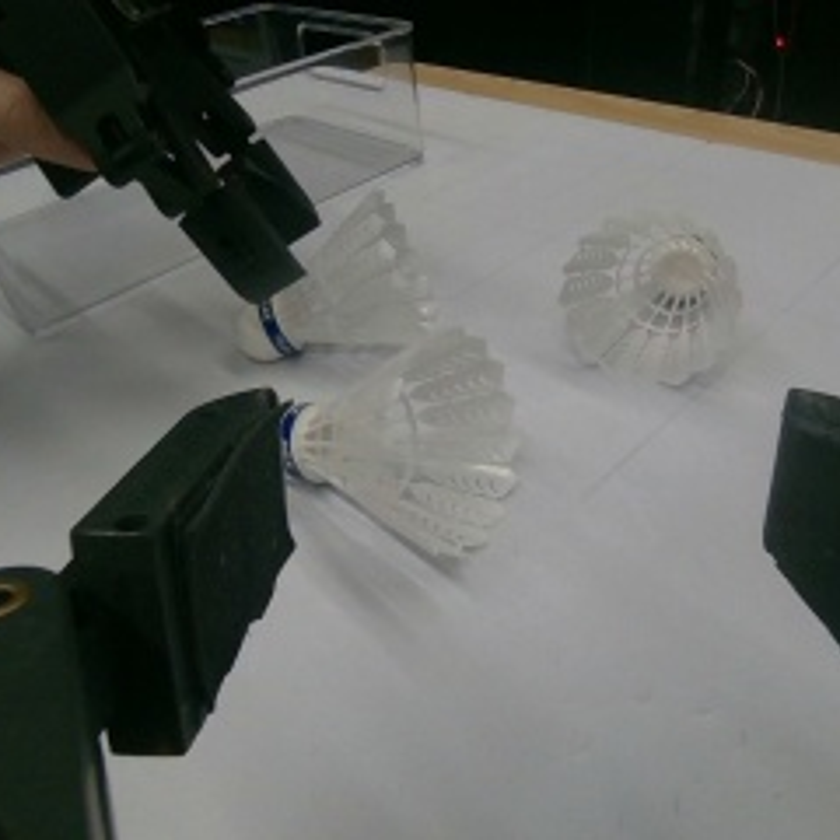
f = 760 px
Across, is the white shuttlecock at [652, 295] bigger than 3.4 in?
Nope
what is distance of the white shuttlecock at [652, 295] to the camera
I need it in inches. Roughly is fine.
About 10 in
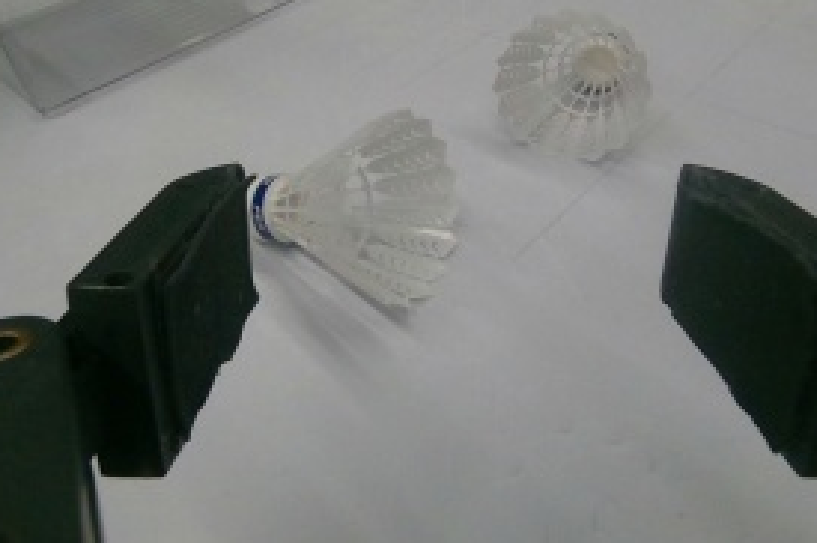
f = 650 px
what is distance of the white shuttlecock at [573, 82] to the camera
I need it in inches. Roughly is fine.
About 10 in
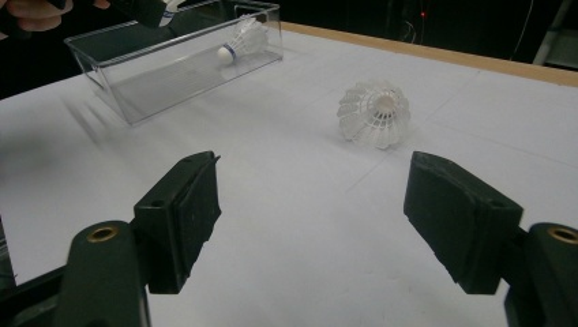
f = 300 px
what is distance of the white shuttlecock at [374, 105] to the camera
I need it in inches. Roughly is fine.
About 10 in
